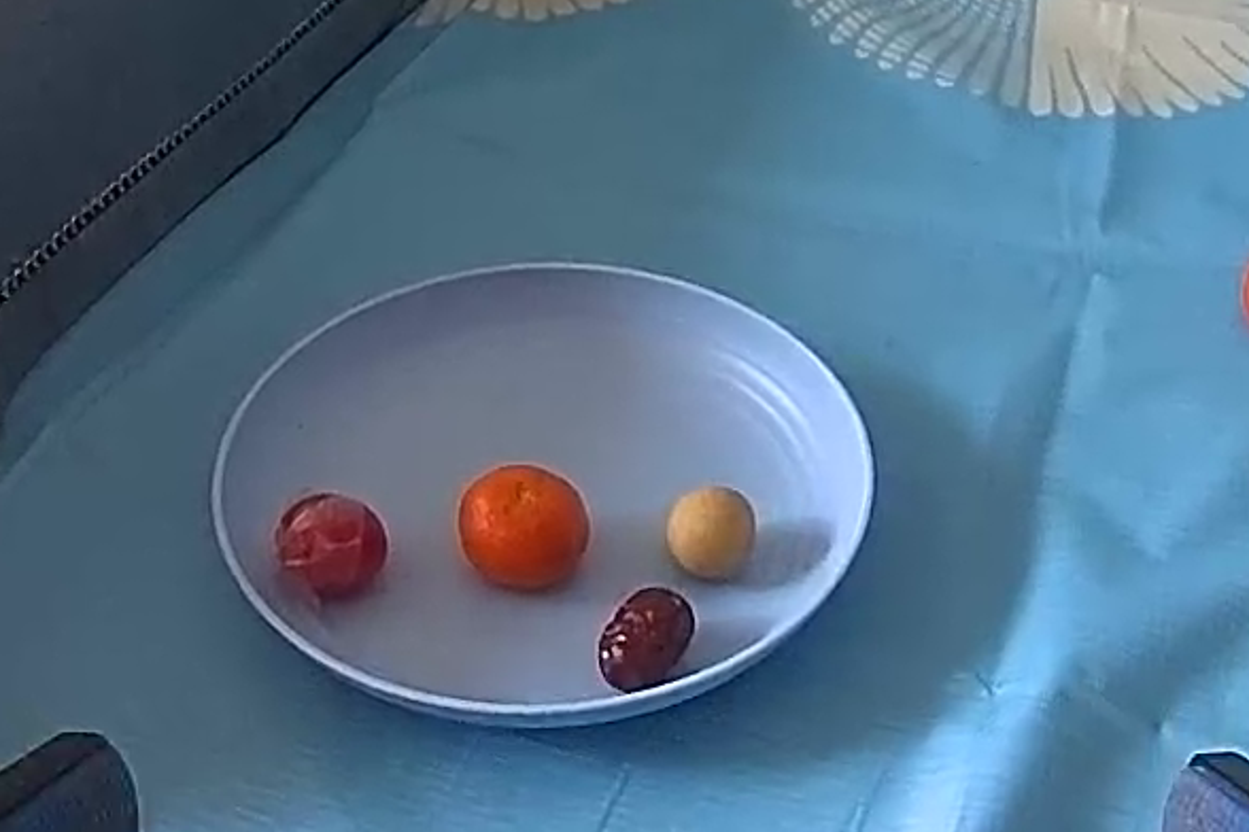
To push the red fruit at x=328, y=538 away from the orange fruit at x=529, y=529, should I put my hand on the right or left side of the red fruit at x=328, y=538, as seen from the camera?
Right.
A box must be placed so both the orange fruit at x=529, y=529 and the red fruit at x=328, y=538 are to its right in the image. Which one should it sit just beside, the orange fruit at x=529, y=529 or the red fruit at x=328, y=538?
The red fruit.
